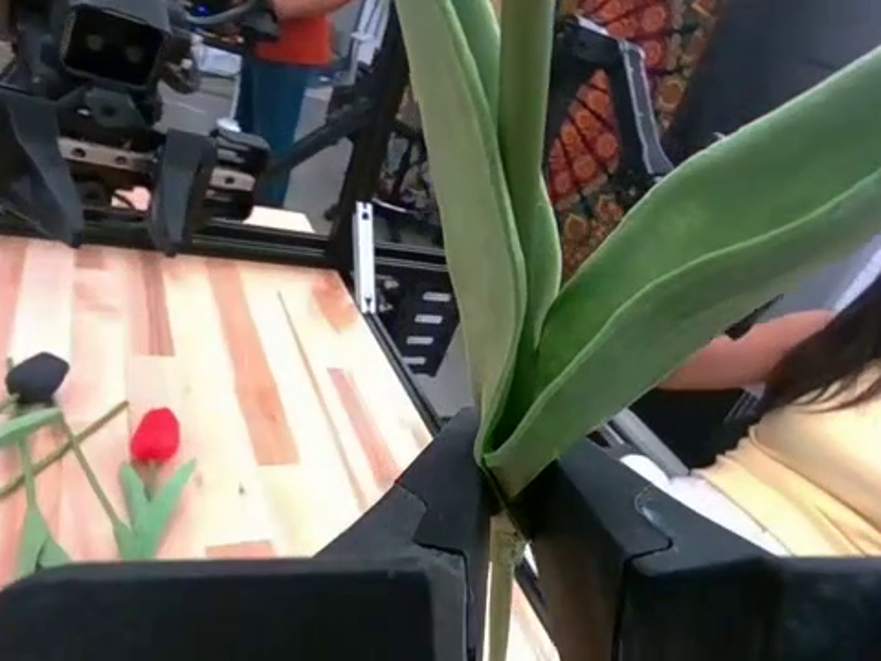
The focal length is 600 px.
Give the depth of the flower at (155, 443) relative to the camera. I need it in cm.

Roughly 44.8cm from the viewpoint.

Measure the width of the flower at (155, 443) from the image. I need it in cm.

Around 3.3cm, I'd say.

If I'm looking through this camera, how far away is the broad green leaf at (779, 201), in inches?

Roughly 3.0in from the viewpoint.

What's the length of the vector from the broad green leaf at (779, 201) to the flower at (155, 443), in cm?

Around 46.8cm, point to point.

